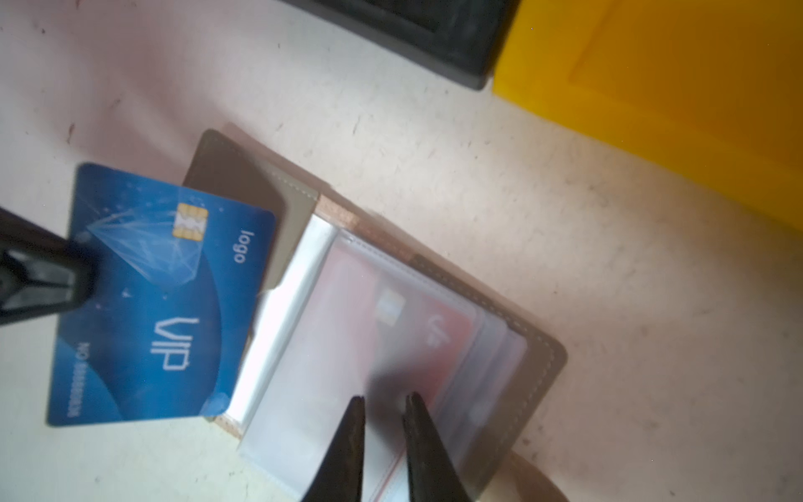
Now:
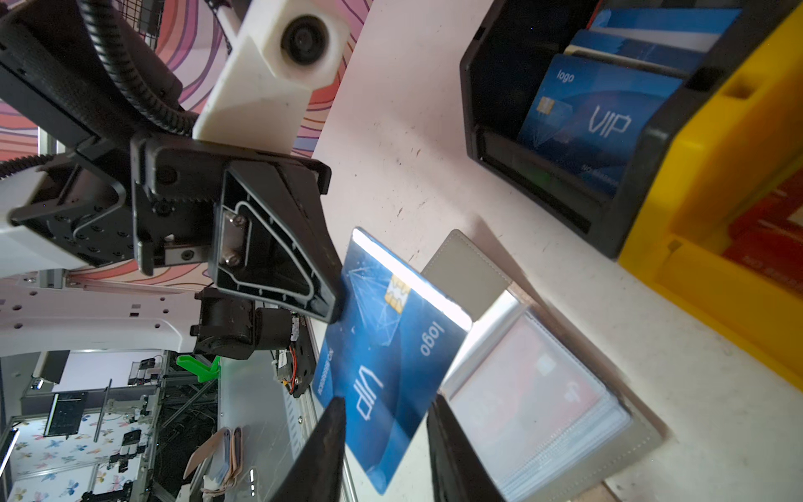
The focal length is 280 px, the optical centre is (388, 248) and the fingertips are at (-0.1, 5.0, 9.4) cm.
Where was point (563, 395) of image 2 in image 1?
[426, 341]
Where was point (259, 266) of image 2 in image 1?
out of view
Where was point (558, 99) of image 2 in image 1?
out of view
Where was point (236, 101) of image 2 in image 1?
out of view
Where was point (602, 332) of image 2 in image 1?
[464, 233]
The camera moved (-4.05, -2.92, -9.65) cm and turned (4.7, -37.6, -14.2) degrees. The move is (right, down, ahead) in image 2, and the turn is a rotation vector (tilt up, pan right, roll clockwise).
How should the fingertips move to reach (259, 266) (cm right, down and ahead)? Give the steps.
Match in image 1: out of view, so can't triangulate
Estimated depth ≈ 15.2 cm
Right of the camera = (x − centre x) × depth ÷ focal length = (259 − 388) × 15.2 ÷ 280 = -7.0 cm
Down from the camera = (y − centre y) × depth ÷ focal length = (266 − 248) × 15.2 ÷ 280 = 1.0 cm
Offset = (right, down, depth) − fingertips = (-7.0, 1.0, 15.2) − (-0.1, 5.0, 9.4) = (-6.9, -4.0, 5.8) cm
Between the fingers? no
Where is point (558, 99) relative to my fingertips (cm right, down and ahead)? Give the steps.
Match in image 1: out of view, so can't triangulate
Estimated depth ≈ 18.2 cm
Right of the camera ≈ 11.1 cm
Down from the camera ≈ -9.1 cm
Offset = (right, down, depth) − fingertips = (11.1, -9.1, 18.2) − (-0.1, 5.0, 9.4) = (11.2, -14.1, 8.8) cm
Between the fingers? no
